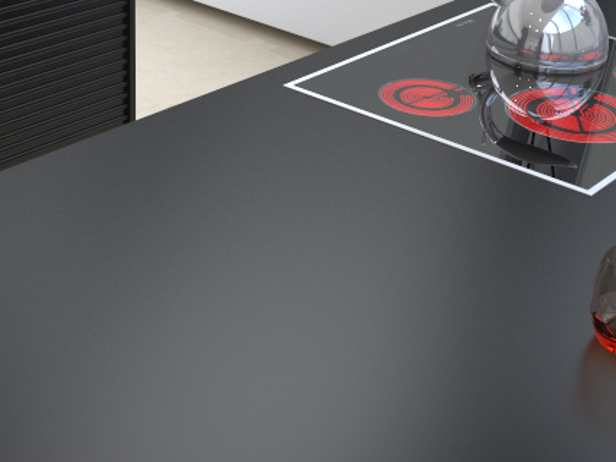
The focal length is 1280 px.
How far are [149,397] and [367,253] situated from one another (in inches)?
15.2

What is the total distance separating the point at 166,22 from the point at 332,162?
3160 mm

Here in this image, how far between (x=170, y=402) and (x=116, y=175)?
0.52 metres

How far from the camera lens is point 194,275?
153 centimetres

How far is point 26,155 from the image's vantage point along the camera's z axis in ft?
10.1

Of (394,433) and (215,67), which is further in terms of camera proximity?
(215,67)

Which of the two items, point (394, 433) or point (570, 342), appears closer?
point (394, 433)

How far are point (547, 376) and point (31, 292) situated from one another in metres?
0.58

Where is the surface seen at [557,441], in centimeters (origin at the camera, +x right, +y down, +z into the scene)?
(25, 21, 127)

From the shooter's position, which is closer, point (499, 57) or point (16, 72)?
point (499, 57)

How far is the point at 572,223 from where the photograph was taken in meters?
1.69

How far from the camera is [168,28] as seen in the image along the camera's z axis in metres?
4.79

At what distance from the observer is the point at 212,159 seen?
5.93 ft

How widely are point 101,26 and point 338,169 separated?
1.51 m

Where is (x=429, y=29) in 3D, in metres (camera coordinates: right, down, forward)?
(0.22, -0.37, 2.34)

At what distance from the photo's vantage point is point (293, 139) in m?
1.88

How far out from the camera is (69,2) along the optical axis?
3030 mm

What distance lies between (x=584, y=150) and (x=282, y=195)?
0.48 m

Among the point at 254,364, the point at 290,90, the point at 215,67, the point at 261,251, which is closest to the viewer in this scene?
the point at 254,364

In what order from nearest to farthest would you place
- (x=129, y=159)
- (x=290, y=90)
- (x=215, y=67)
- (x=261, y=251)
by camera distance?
(x=261, y=251) → (x=129, y=159) → (x=290, y=90) → (x=215, y=67)

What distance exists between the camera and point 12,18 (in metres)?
2.91

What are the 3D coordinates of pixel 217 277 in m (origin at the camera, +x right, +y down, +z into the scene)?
(-0.11, 0.05, 1.52)

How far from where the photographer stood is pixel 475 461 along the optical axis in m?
1.24
